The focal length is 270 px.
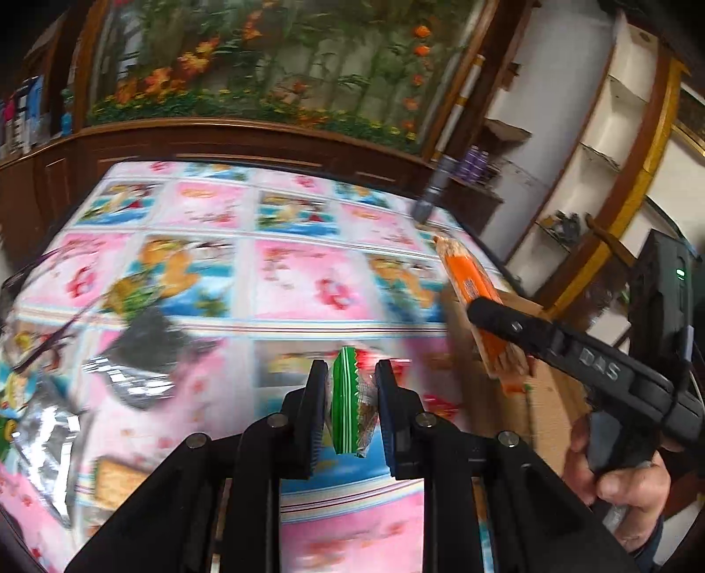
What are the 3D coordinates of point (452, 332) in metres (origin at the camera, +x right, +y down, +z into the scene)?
(0.117, 0.041, 0.297)

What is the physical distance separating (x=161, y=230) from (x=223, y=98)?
99.9cm

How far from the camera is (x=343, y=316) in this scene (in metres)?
0.27

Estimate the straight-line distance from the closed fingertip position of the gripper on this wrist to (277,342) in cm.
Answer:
11.5

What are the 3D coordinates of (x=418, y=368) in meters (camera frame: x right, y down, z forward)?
(0.066, 0.070, 0.255)

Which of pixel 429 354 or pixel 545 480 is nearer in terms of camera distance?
pixel 545 480

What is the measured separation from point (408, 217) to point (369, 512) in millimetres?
513

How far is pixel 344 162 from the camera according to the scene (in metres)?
1.19

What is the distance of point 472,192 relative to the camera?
4.533 feet

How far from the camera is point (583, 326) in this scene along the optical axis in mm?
678

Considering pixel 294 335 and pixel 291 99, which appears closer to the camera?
pixel 294 335

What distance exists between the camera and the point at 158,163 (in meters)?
0.36

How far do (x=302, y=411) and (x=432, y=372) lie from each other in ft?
0.67

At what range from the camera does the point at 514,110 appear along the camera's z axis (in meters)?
1.26

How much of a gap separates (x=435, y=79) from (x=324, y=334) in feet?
4.91

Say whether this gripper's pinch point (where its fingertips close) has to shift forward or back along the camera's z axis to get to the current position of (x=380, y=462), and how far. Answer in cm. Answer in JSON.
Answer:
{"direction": "forward", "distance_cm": 4.5}

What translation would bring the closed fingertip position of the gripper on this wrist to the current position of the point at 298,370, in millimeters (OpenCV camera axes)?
(-44, 25, 83)

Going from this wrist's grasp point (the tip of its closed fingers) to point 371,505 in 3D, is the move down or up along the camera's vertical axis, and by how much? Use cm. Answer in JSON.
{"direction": "down", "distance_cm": 11.1}

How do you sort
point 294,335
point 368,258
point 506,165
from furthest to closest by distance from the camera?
point 506,165 > point 368,258 > point 294,335

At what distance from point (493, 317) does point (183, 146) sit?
123.0 centimetres

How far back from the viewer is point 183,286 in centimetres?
23.0

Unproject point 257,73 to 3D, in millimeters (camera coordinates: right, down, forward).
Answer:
(-401, -952, 810)

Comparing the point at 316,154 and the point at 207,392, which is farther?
the point at 316,154

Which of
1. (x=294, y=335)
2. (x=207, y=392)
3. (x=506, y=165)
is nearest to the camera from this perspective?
(x=207, y=392)

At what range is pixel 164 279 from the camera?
0.23m

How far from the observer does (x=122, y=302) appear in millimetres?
165

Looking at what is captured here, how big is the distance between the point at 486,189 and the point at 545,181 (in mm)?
400
